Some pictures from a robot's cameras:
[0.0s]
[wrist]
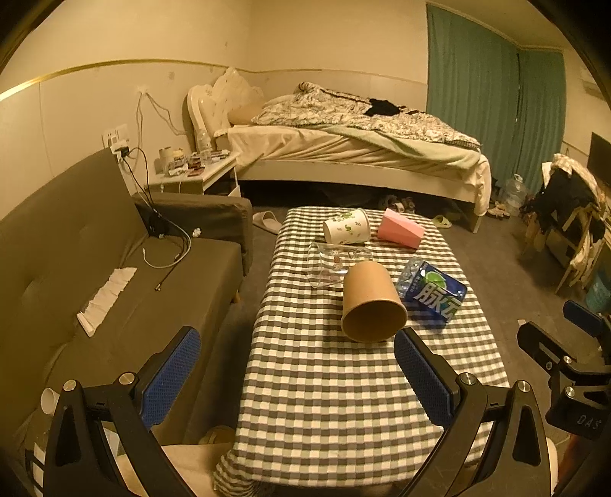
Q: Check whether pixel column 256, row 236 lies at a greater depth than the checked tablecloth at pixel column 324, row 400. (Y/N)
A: Y
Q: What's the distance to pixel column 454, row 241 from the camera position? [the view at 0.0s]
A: Approximately 1.38 metres
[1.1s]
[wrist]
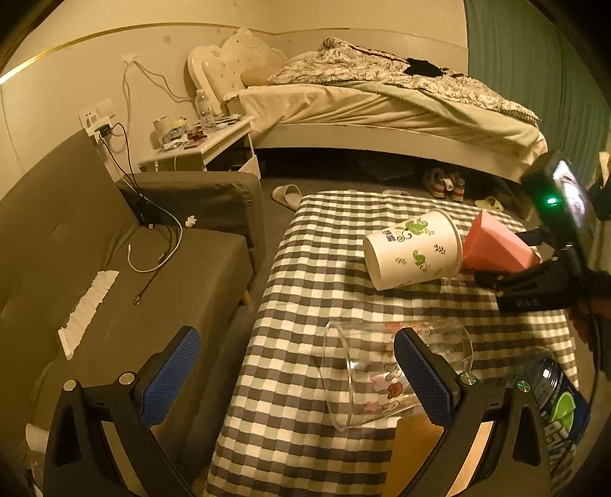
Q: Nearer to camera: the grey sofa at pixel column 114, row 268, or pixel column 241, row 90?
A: The grey sofa at pixel column 114, row 268
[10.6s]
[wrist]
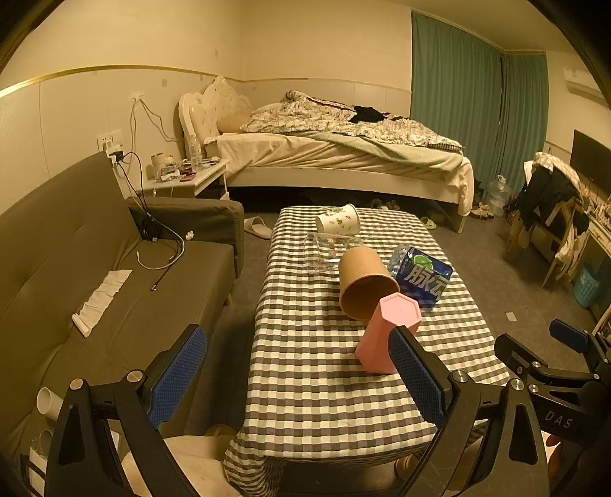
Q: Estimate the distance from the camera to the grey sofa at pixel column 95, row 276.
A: Approximately 0.63 metres
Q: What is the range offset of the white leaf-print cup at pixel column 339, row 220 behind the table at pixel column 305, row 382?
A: Approximately 0.22 metres
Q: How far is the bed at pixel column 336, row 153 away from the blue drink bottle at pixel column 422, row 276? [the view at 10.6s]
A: Approximately 1.26 metres
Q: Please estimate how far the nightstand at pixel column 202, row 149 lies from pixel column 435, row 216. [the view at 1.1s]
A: Approximately 0.82 metres
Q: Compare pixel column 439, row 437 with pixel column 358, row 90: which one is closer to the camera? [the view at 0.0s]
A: Pixel column 439, row 437
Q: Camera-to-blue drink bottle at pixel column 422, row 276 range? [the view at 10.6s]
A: Approximately 0.34 metres
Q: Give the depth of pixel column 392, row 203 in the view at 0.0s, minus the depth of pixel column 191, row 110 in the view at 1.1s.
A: 0.49 metres
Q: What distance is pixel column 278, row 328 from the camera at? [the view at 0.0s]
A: Approximately 0.33 metres
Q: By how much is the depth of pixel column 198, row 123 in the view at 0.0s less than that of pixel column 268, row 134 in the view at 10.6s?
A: 0.19 metres
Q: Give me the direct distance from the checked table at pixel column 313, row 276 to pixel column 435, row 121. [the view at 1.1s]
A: Approximately 1.15 metres
